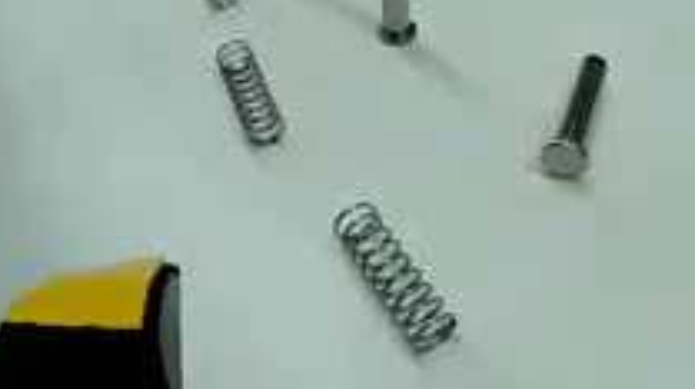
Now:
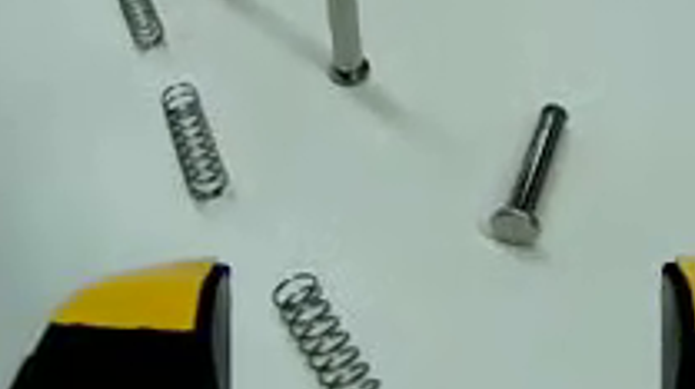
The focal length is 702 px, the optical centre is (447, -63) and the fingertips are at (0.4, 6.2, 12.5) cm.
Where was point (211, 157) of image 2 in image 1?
[267, 109]
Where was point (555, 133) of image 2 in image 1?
[596, 80]
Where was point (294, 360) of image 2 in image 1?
[355, 286]
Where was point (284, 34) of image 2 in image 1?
[330, 2]
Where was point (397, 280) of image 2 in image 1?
[452, 214]
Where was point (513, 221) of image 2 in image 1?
[563, 153]
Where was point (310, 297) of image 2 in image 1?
[372, 224]
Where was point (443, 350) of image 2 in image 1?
[500, 278]
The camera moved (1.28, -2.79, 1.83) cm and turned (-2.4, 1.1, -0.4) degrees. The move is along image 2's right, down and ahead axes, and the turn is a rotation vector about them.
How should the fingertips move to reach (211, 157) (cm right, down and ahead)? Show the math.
In image 1: (267, 109)
Lens distortion: too large to triangulate
Estimated depth: about 24.0 cm
Right of the camera: about -8.7 cm
Down from the camera: about 8.1 cm
From the fingertips = (right, down, depth) - fingertips = (-8.7, 8.1, 24.0) - (0.4, 6.2, 12.5) = (-9.1, 1.9, 11.5) cm
Between the fingers? no
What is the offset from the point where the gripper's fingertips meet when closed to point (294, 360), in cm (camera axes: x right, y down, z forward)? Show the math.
In image 1: (355, 286)
Lens distortion: too large to triangulate
Estimated depth: about 18.1 cm
Right of the camera: about -4.6 cm
Down from the camera: about 12.8 cm
From the fingertips = (right, down, depth) - fingertips = (-4.6, 12.8, 18.1) - (0.4, 6.2, 12.5) = (-5.0, 6.6, 5.6) cm
Between the fingers? no
